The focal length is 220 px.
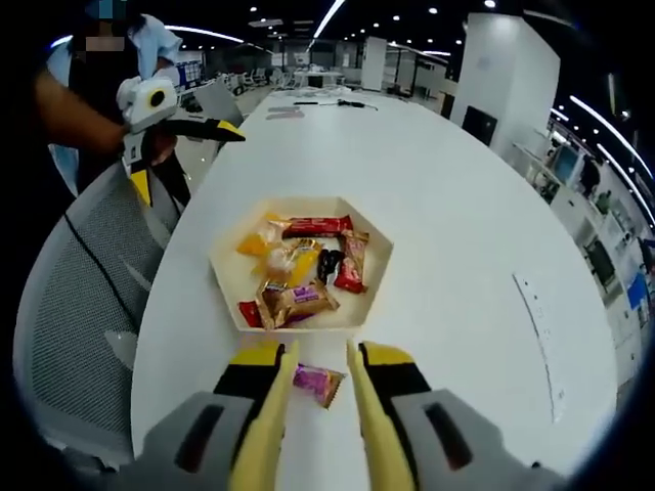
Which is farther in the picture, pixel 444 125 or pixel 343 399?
pixel 444 125

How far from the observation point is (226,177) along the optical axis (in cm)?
39.7

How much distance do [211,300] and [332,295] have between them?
143mm

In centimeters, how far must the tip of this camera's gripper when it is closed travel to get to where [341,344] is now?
8.6

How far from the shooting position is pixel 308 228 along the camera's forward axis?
282 mm

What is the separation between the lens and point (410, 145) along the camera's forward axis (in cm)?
56.9

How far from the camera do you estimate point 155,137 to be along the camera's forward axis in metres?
0.21

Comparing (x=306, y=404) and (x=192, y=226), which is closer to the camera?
(x=306, y=404)

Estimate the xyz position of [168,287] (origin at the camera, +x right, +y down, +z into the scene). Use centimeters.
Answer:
(-20.6, 5.0, 22.9)

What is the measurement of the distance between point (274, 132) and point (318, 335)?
23.42 inches

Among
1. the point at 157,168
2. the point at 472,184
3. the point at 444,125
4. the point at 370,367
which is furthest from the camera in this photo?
the point at 444,125

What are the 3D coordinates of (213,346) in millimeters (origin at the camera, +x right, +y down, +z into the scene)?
(-117, 102, 190)

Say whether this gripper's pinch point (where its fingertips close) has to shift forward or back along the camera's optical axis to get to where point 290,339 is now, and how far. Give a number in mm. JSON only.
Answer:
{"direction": "forward", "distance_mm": 77}

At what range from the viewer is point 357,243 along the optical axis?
0.861 feet

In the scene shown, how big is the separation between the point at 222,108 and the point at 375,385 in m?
1.59

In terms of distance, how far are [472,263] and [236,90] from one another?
676.4 cm

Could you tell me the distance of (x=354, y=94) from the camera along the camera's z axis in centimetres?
121.1

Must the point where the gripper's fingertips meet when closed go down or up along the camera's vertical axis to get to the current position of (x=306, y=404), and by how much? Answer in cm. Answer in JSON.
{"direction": "down", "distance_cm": 8.7}

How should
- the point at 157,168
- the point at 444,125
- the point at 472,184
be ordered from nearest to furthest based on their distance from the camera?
the point at 157,168 < the point at 472,184 < the point at 444,125

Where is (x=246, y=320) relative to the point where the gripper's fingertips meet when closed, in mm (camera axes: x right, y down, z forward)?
(-87, 14, 67)

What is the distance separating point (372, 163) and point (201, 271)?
41.4cm

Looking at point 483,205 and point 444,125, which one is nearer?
point 483,205

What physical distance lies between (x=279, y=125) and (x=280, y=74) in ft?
19.61

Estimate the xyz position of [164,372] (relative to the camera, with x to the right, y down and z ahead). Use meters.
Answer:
(-0.175, 0.135, 0.159)

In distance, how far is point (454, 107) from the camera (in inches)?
84.86

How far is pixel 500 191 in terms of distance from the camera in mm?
462

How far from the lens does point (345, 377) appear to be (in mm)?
180
